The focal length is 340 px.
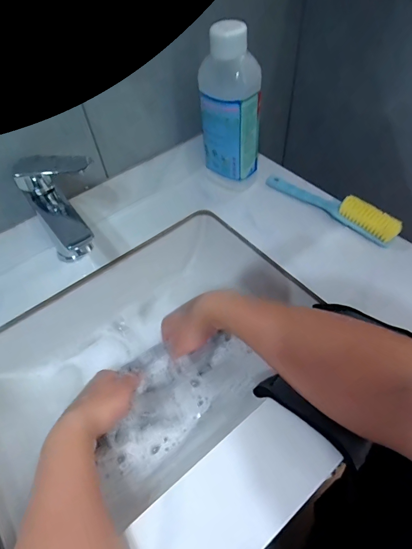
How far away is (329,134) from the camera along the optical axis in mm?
742

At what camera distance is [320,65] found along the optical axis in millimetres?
650

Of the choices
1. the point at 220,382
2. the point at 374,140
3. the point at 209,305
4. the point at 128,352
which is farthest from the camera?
the point at 374,140

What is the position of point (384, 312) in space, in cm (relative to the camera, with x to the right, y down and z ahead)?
(22.6, 4.8, 43.0)

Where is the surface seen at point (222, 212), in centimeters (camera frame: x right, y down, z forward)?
(2.8, -10.7, 58.3)

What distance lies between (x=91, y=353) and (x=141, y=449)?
193 mm

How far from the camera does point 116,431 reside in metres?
0.423

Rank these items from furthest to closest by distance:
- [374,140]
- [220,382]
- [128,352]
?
1. [374,140]
2. [128,352]
3. [220,382]

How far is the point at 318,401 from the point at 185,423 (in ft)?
0.591

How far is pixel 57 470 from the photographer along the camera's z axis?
32.1cm

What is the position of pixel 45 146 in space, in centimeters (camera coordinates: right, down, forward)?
(-23.2, -18.5, 48.9)

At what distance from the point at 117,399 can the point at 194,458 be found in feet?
0.387

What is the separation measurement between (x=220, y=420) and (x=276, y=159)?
623 mm

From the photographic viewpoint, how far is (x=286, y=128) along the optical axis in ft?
2.516

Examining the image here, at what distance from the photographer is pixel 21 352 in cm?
51.8

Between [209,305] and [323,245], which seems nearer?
[209,305]

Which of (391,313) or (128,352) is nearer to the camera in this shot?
(391,313)

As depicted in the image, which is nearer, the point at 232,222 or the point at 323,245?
the point at 323,245

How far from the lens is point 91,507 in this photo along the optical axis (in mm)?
312

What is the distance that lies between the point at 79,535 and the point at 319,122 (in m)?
0.794

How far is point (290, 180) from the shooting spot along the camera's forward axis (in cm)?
60.0

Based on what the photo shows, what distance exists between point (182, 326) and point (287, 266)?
173 mm

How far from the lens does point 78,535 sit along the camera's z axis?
11.28 inches
